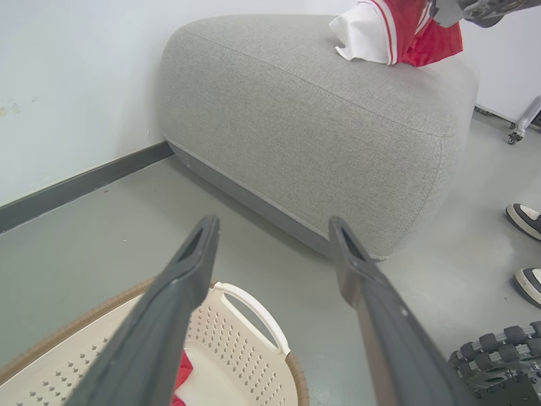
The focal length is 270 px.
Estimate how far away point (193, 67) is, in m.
0.446
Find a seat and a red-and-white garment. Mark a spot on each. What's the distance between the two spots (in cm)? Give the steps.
Seat: pixel (304, 113), depth ~ 38.1 cm
Red-and-white garment: pixel (405, 39), depth ~ 40.8 cm
Gap across the image ~ 20.6 cm
Depth gap = 40.8 - 38.1 = 2.7 cm
Straight-line distance = sqrt(gap across the image**2 + depth gap**2) = sqrt(20.6**2 + 2.7**2) = 20.8 cm
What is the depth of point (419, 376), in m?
0.056
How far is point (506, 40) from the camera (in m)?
1.211
